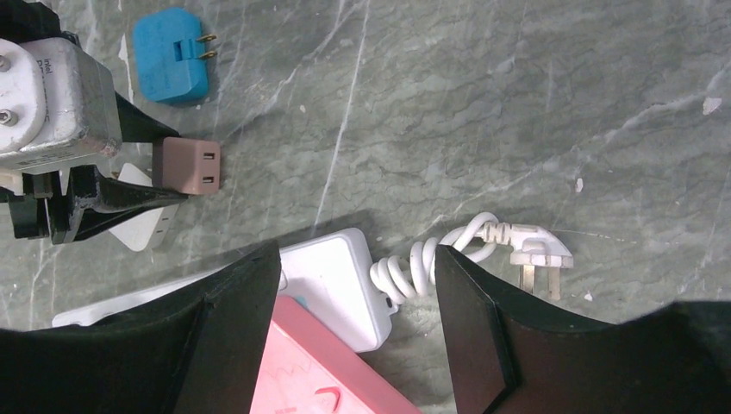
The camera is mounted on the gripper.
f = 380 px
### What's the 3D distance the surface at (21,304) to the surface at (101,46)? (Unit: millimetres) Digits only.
285

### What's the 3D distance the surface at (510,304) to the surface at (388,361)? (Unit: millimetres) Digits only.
205

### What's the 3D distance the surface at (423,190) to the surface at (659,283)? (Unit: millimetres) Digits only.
146

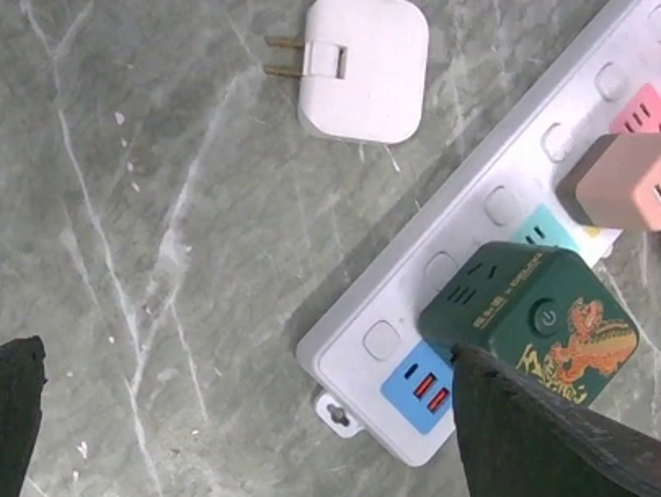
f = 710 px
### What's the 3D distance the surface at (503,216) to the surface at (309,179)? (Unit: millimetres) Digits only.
91

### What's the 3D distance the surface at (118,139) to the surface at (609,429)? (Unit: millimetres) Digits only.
248

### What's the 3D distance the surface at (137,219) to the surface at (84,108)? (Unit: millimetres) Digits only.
52

